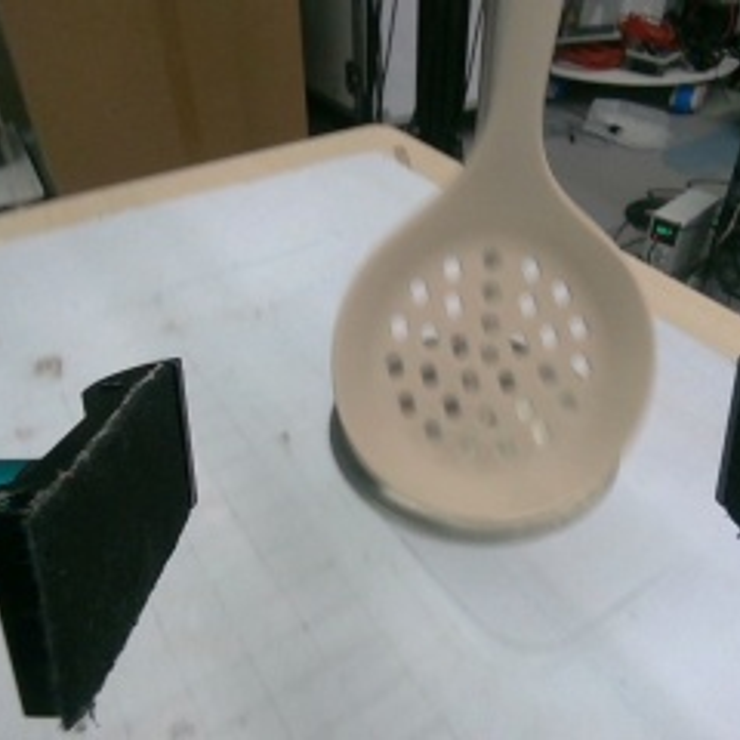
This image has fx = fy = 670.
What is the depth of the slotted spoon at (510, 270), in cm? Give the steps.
Physical size ≈ 10.7 cm
Edges: (413, 222), (651, 340)
Size in pixels = √((651 − 413)² + (340 − 222)²) = 266 px
Distance from the camera = focal length × physical size ÷ size in pixels = 670 × 10.7 ÷ 266 = 27.0 cm
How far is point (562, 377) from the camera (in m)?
0.287
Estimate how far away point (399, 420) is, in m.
0.297
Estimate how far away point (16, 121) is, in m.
2.238
